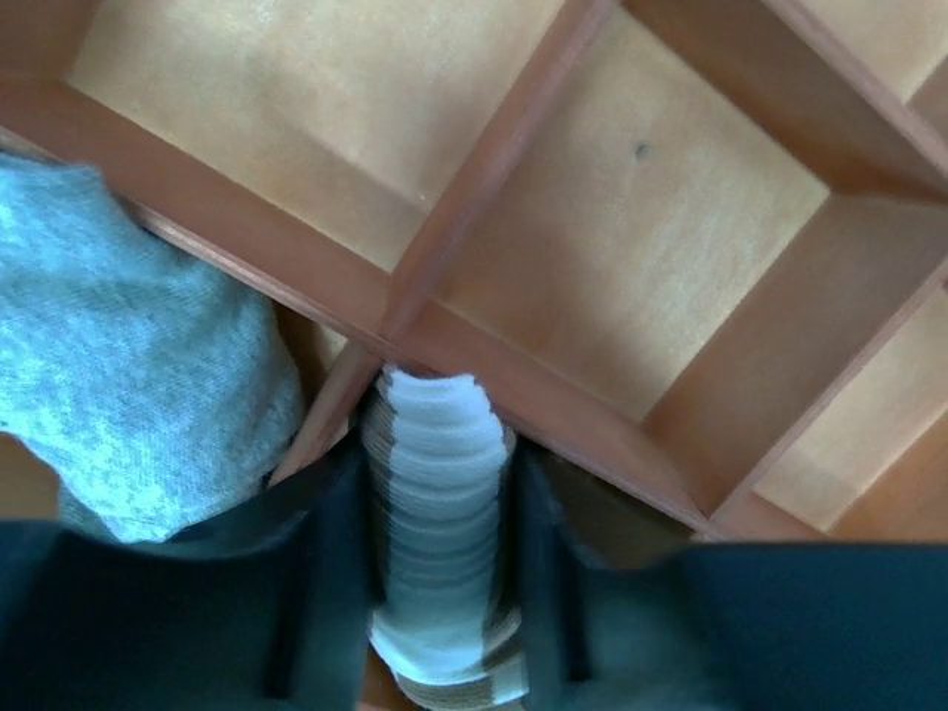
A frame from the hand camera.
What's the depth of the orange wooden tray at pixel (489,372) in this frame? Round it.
13 centimetres

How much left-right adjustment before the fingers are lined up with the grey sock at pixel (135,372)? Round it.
Left 5 centimetres

